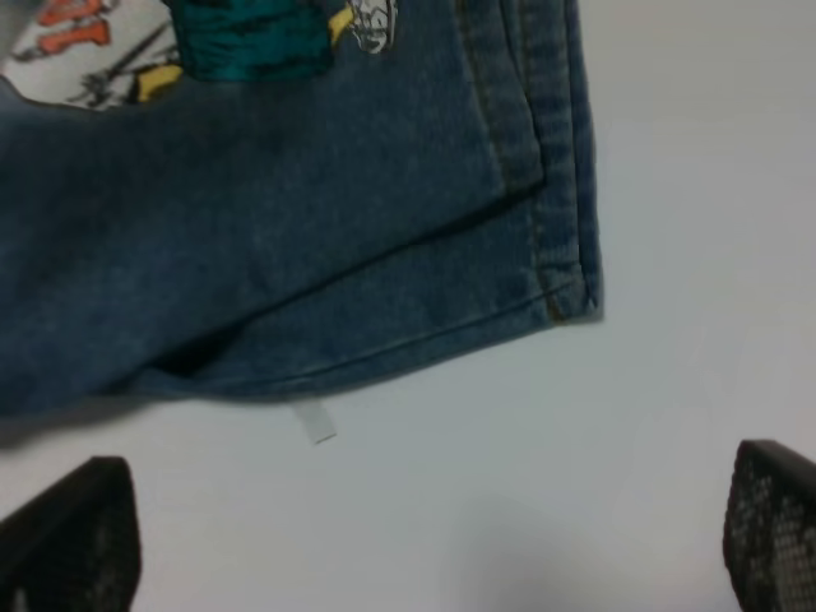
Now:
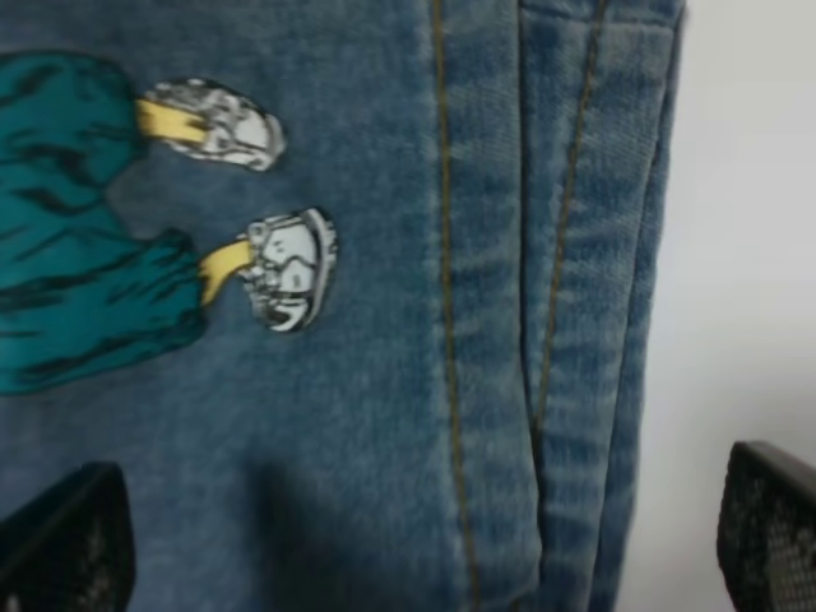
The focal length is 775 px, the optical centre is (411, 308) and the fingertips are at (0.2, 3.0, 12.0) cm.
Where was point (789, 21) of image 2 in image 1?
out of view
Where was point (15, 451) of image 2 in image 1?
[248, 123]
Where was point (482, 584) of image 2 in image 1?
[509, 168]
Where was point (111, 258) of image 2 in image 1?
[286, 9]
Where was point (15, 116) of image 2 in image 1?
out of view
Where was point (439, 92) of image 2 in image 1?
out of view
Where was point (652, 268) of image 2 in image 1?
out of view
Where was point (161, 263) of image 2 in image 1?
[309, 16]
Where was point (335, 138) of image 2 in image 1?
out of view
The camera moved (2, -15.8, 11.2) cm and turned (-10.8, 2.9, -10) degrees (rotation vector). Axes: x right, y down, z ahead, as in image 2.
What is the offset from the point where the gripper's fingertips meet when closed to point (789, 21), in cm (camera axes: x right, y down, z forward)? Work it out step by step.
In image 1: out of view, so can't triangulate
Depth by eye ~ 16.7 cm
Right of the camera = (x - centre x) * depth / focal length = (789 - 411) * 16.7 / 775 = 8.1 cm
Down from the camera = (y - centre y) * depth / focal length = (21 - 308) * 16.7 / 775 = -6.2 cm
Offset = (right, down, depth) - fingertips = (8.1, -6.2, 16.7) - (0.2, 3.0, 12.0) = (7.9, -9.2, 4.7) cm
Is that point where the fingertips would close? no
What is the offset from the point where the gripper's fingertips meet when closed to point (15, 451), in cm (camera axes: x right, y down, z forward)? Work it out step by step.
In image 1: (248, 123)
Lens distortion: small
With the camera's turn undone = (248, 123) rotated by (10.8, -2.9, 10) degrees = (245, -75)
Parallax in y = -75 - 451 = -526 px
Pixels from centre = -75 - 308 = -383 px
Depth = (focal length * move down - pixels from centre * move ahead) / parallax = (775 * (-15.8) - (-383) * 11.2) / (-526) = (-12245 - (-4289.6)) / (-526) = -7955.4 / (-526) = 15.1 cm
Right of the camera = (x - centre x) * depth / focal length = (15 - 411) * 15.1 / 775 = -7.7 cm
Down from the camera = (y - centre y) * depth / focal length = (451 - 308) * 15.1 / 775 = 2.8 cm
Offset = (right, down, depth) - fingertips = (-7.7, 2.8, 15.1) - (0.2, 3.0, 12.0) = (-7.9, -0.2, 3.1) cm
Is that point where the fingertips would close? no
